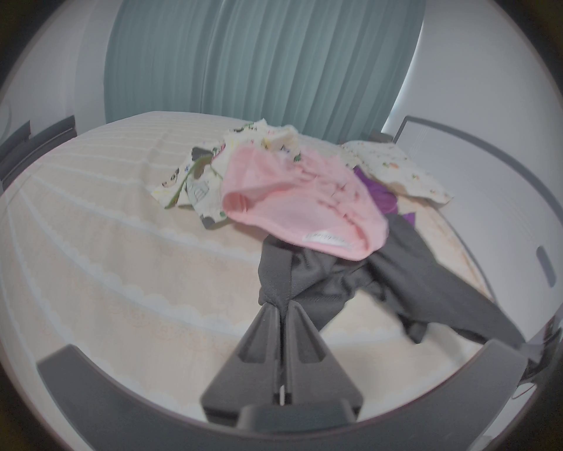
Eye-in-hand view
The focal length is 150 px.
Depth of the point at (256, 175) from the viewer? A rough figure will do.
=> Looks like 7 inches.
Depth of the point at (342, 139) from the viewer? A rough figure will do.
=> Looks like 52 inches.
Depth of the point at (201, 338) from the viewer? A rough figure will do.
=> Looks like 4 inches.
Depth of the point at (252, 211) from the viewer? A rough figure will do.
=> Looks like 7 inches.
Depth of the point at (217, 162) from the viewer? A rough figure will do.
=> Looks like 8 inches.
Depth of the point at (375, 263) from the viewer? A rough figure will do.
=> Looks like 6 inches.
